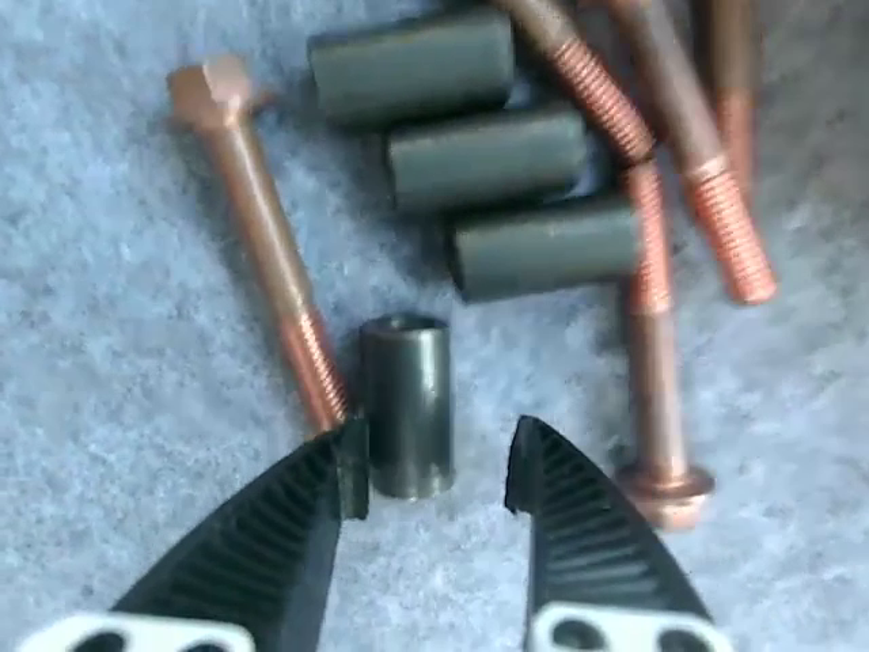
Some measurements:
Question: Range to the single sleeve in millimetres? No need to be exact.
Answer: 117

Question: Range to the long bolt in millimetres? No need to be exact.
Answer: 110

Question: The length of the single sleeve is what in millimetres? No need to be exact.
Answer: 36

